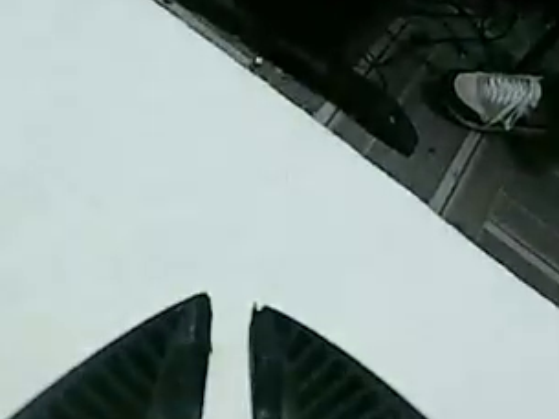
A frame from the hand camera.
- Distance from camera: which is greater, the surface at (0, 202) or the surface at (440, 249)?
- the surface at (440, 249)
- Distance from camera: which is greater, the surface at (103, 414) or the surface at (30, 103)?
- the surface at (30, 103)
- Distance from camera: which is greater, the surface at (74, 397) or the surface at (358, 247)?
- the surface at (358, 247)
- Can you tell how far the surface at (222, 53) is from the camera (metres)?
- ~0.294 metres
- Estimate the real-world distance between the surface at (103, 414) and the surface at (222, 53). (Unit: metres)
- ~0.202 metres
